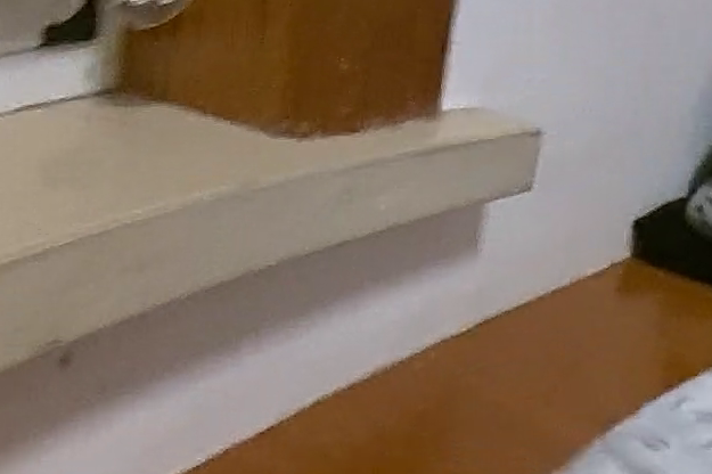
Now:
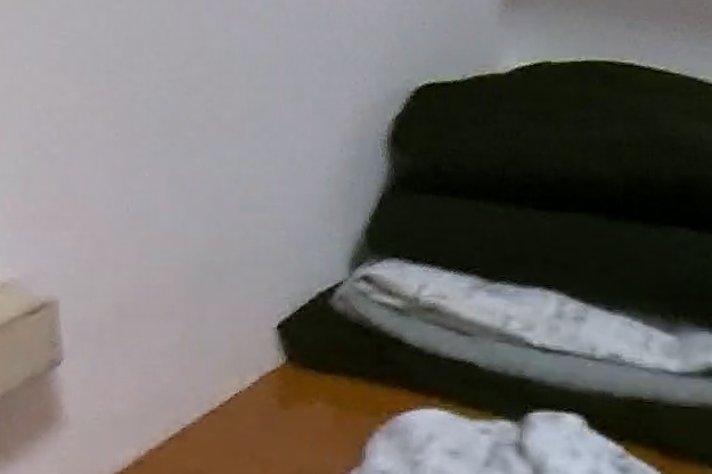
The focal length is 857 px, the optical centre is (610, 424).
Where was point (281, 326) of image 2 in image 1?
[637, 223]
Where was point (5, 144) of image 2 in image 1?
out of view
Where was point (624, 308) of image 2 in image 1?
out of view
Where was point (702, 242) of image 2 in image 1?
out of view
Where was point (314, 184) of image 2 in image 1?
[684, 104]
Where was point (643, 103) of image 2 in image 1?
out of view
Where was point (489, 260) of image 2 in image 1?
out of view
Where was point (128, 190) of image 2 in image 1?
[569, 65]
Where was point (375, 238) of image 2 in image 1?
out of view
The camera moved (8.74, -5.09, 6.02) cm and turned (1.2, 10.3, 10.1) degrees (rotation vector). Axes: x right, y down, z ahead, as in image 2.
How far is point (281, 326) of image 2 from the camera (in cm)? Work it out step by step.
In image 1: (637, 223)
Lens distortion: too large to triangulate
Estimated depth ≈ 45.1 cm
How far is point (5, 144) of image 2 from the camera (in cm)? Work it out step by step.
In image 1: out of view, so can't triangulate
Estimated depth ≈ 23.4 cm
